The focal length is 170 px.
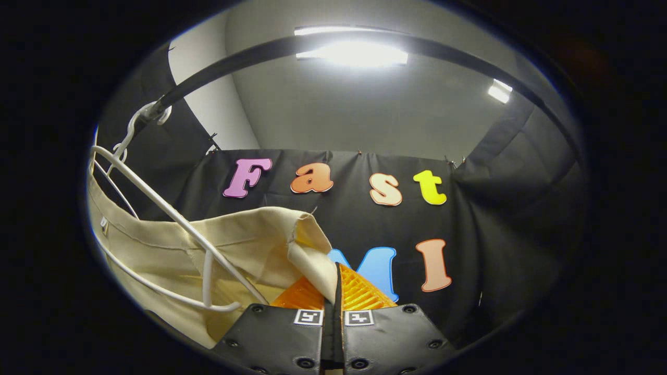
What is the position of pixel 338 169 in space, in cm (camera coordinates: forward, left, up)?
(95.4, -2.4, 14.7)

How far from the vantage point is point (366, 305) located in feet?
0.242

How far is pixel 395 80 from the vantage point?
1513mm

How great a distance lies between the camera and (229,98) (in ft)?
5.318

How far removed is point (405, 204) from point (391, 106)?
1819 millimetres

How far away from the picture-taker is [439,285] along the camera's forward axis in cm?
45.8

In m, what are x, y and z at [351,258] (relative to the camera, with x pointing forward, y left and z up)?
(0.592, -0.066, -0.292)

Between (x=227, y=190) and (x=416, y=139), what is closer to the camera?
(x=227, y=190)

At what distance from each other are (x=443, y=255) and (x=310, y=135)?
98.80 inches

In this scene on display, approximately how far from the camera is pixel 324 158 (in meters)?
1.025

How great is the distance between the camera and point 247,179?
901 mm

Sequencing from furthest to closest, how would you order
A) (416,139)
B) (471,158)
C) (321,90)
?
(416,139)
(321,90)
(471,158)

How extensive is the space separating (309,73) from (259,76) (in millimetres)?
685

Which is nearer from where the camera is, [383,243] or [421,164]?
[383,243]

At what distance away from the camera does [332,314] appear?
6.6cm

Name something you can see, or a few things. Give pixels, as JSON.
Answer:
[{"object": "black rail", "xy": [334, 44]}, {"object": "white hanger", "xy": [171, 214]}]

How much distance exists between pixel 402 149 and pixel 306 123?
1632 millimetres

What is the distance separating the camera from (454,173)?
33.35 inches
